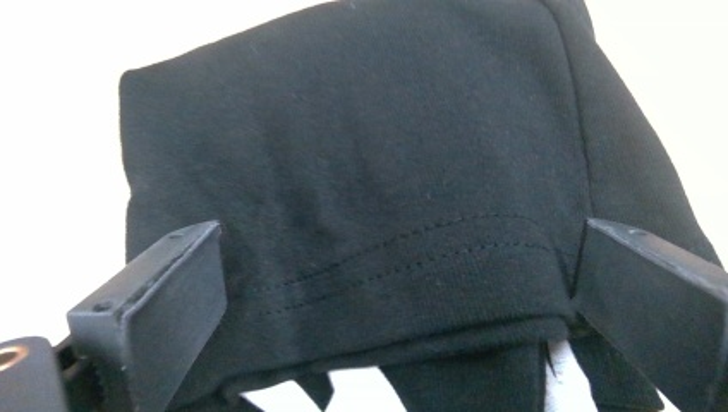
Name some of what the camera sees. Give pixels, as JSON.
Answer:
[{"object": "stitched hem", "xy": [412, 258]}]

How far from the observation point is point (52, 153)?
11.9cm

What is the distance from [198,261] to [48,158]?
0.276 ft

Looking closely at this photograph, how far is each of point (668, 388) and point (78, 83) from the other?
0.597ft

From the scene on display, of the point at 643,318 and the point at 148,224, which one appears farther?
the point at 148,224

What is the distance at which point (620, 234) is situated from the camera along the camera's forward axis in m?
0.07

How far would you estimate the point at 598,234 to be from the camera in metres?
0.08

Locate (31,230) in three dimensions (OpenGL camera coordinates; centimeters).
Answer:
(-9.8, -0.7, -10.9)

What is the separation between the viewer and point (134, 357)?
2.16 inches

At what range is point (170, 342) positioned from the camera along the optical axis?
2.55 inches

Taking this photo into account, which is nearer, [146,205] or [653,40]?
[146,205]

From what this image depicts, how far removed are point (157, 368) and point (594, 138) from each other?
0.11m

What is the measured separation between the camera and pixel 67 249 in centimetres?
10.9

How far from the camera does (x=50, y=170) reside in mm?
116

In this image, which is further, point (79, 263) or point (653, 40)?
point (653, 40)

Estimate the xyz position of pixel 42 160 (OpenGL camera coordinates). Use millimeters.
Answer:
(-102, 14, -117)

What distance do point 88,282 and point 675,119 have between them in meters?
0.23

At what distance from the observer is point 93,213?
0.371ft
